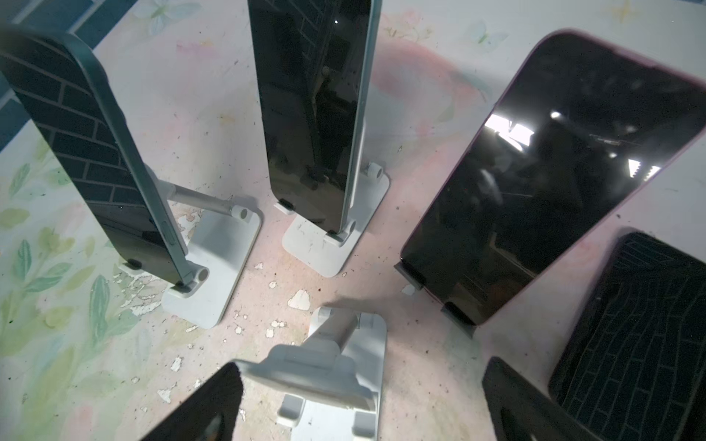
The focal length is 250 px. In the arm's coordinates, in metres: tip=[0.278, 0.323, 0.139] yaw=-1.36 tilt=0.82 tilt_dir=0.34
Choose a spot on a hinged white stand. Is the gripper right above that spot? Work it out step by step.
Hinged white stand: pixel (327, 372)
Where the gripper would land: (377, 345)
Error right in the image ≈ -0.016 m
Error up in the image ≈ -0.005 m
Image right, in the arm's axes = (cos(yaw), sin(yaw)) = (cos(-1.36), sin(-1.36)) = (0.209, -0.978)
Image up, in the arm's axes = (-sin(yaw), cos(yaw)) = (0.978, 0.209)
Move = error right × image right + error up × image up = -0.016 × (0.209, -0.978) + (-0.005) × (0.978, 0.209) = (-0.008, 0.015) m
Target = tip + move = (0.278, 0.323) + (-0.008, 0.015) = (0.270, 0.338) m
Distance to move = √((-0.008)² + 0.015²) = 0.017 m
Lined up (within 0.02 m)? 0.017 < 0.02, so yes
